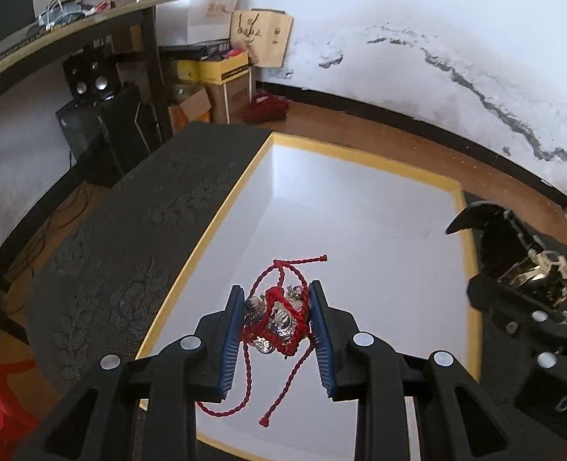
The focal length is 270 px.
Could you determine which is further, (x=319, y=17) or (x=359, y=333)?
(x=319, y=17)

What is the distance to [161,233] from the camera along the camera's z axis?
34.1 cm

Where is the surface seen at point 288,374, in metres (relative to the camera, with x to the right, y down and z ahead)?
(0.007, 0.144, 0.239)

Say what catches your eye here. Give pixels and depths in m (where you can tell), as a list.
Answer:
- desk (34, 45)
- yellow-rimmed box (359, 212): 0.359 m

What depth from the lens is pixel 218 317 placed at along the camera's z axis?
9.6 cm

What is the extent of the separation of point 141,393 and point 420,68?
5.314 ft

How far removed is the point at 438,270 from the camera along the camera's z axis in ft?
0.917

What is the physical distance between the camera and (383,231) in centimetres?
35.5

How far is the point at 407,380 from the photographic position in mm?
65

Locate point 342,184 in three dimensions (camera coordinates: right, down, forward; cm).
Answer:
(7.6, -5.8, 33.2)

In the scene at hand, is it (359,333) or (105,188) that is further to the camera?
(105,188)

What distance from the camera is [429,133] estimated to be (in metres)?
1.365

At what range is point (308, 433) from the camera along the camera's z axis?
20.1 centimetres

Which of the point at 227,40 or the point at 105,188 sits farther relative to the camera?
the point at 227,40

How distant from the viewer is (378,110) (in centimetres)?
140.8

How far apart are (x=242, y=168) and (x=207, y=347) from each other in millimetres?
385

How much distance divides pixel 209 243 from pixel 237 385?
14.3cm

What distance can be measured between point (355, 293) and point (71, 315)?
0.360m
